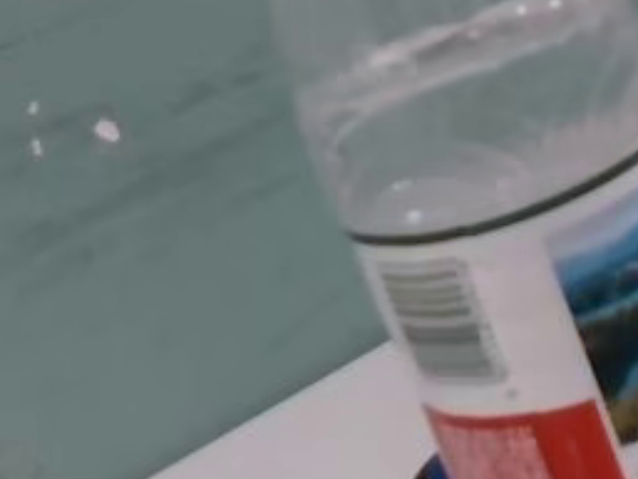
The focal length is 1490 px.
Q1. what is distance between the spot at [247, 177] and the spot at [363, 447]
1. 114.8 cm 2. 25.1 cm 3. 11.7 cm 4. 53.6 cm
A1. 3

Q2. Answer this for the image: the spot at [170, 269] closer to the camera than the spot at [562, 405]?
1. Yes 2. No
A2. 2

Q3. What is the depth value of the spot at [363, 447]?
1. 51.5 cm 2. 95.3 cm
A3. 1

Q4. Depth estimate for the spot at [165, 313], please.
1. 215.6 cm 2. 55.6 cm 3. 109.5 cm
A4. 2

Q5. Determine whether the spot at [222, 204] is positioned at a distance of less than 30 cm from the camera.
1. No 2. Yes
A5. 1

Q6. What's the depth to the spot at [247, 177]?
1. 87.1 cm 2. 56.7 cm
A6. 2

Q7. depth from camera for the spot at [43, 60]
1. 109.7 cm 2. 52.6 cm 3. 75.9 cm 4. 36.4 cm
A7. 2

Q8. Give the 3D distance separating the spot at [562, 405] and the spot at [165, 313].
1. 7.4 cm 2. 30.8 cm 3. 62.8 cm 4. 15.1 cm
A8. 2

